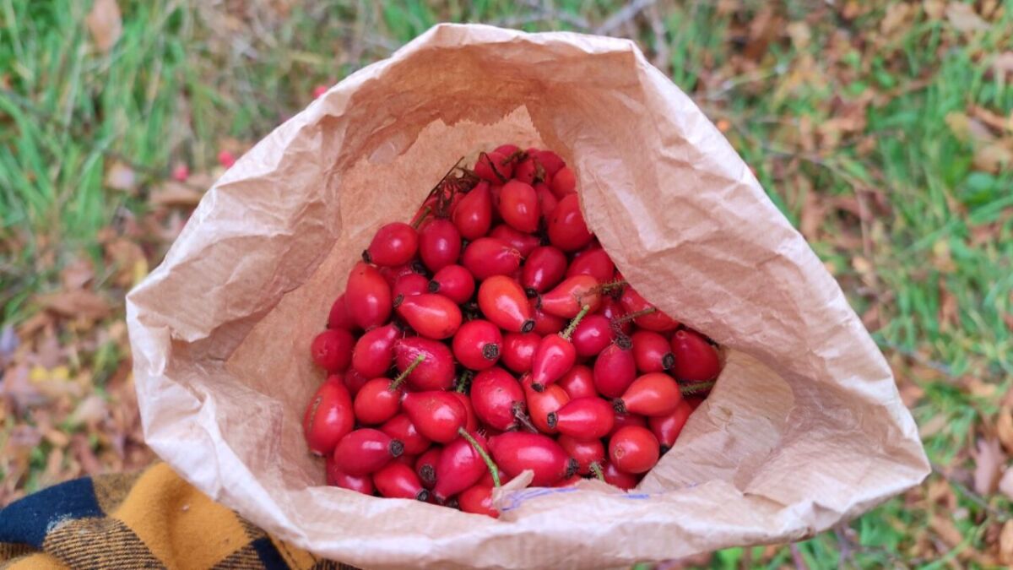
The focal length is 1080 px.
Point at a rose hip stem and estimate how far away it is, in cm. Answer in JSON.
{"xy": [482, 455], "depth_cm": 32.1}
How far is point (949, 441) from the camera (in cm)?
45.2
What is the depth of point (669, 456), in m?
0.328
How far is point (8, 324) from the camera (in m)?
0.489
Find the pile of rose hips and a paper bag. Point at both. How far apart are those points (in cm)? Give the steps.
Pile of rose hips: at (497, 349), depth ≈ 34.0 cm
Paper bag: at (638, 208), depth ≈ 31.2 cm
Difference across the image ≈ 5.9 cm
Depth difference = 34.0 − 31.2 = 2.8 cm
Straight-line distance = √(difference across the image² + depth difference²) = √(5.9² + 2.8²) = 6.5 cm
